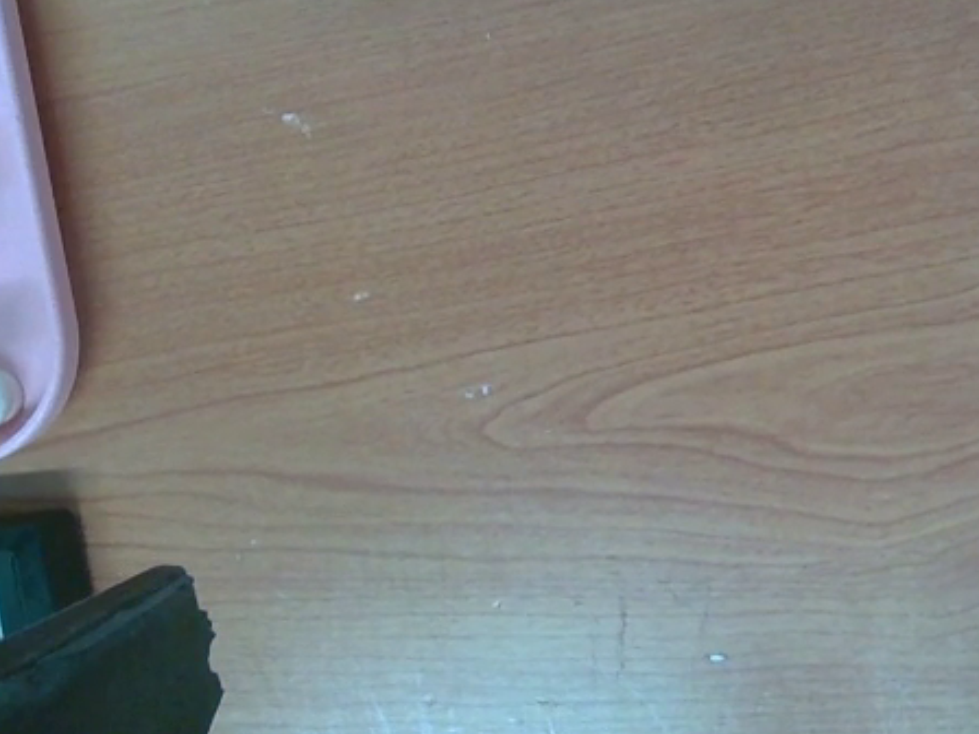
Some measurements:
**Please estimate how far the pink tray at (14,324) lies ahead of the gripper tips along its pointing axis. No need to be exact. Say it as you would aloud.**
thirteen centimetres

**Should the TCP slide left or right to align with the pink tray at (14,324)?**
left

